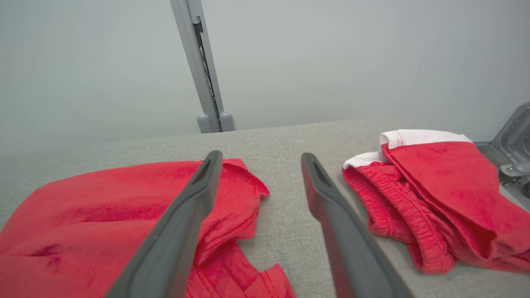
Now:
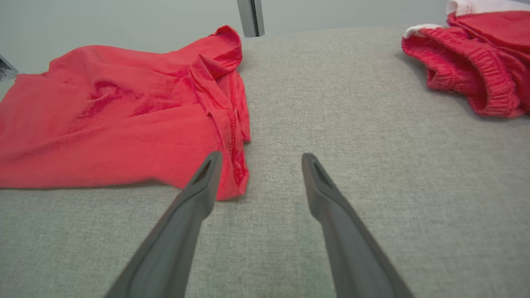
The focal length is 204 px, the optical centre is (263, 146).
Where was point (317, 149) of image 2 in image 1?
out of view
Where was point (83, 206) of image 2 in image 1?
out of view
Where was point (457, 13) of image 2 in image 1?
[389, 146]
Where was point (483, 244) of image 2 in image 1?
out of view
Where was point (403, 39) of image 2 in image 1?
[343, 168]
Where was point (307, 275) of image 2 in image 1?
out of view
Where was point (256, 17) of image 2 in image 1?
[213, 95]
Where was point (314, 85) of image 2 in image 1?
[260, 228]
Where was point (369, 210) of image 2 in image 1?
out of view
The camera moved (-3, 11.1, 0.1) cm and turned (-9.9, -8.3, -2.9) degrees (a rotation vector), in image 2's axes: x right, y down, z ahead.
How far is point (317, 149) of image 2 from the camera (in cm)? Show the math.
Match in image 1: out of view, so can't triangulate
Depth ≈ 16.2 cm
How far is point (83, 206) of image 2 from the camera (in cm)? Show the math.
Match in image 1: out of view, so can't triangulate
Depth ≈ 16.1 cm
